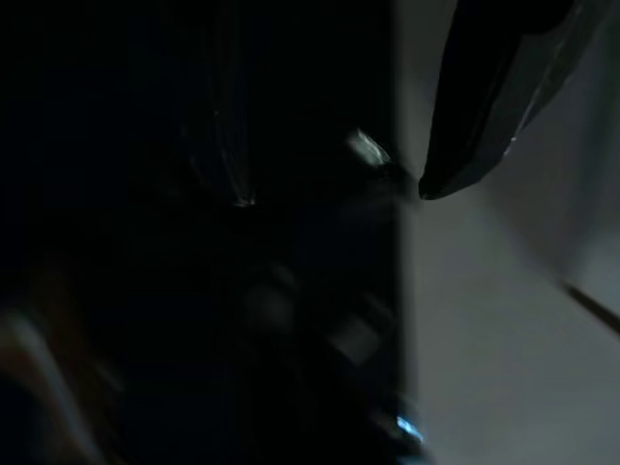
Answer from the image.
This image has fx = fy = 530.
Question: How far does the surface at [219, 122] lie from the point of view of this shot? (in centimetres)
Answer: 8.5 cm

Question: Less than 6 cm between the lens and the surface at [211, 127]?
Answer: no

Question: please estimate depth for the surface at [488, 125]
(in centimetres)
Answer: 8.2 cm

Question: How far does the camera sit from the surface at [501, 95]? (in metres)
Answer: 0.077 m

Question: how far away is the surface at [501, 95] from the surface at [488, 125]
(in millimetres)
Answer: 6 mm

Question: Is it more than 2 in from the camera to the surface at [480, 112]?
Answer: yes

